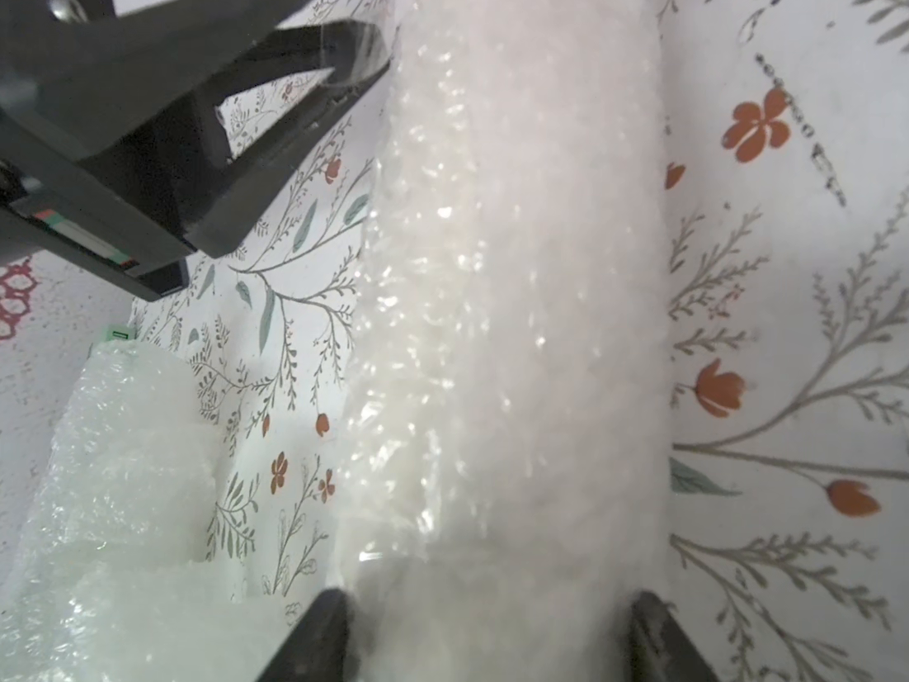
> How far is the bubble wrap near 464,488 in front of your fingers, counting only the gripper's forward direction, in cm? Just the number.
0.8
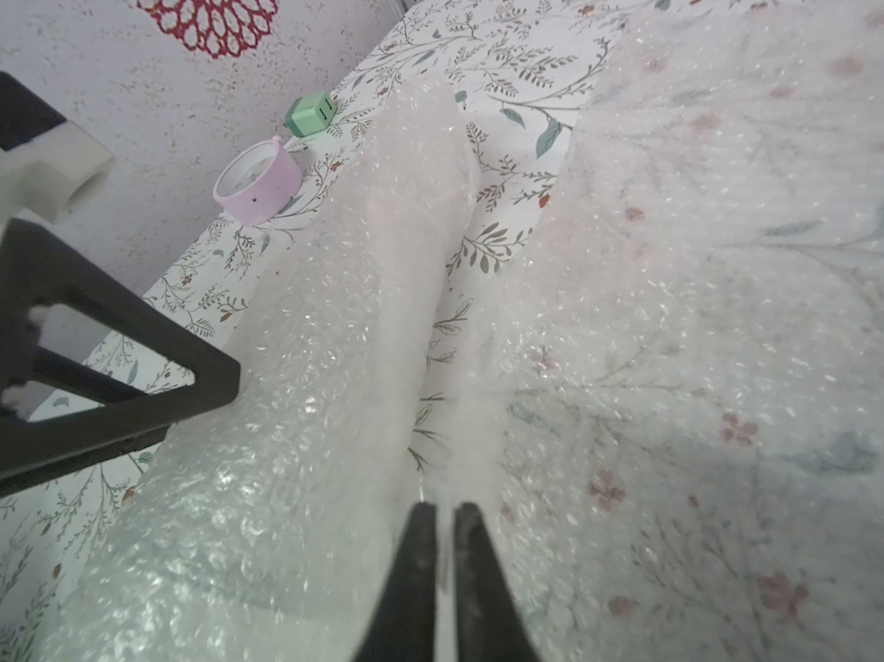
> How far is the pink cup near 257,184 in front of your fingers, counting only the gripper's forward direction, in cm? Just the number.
33.6
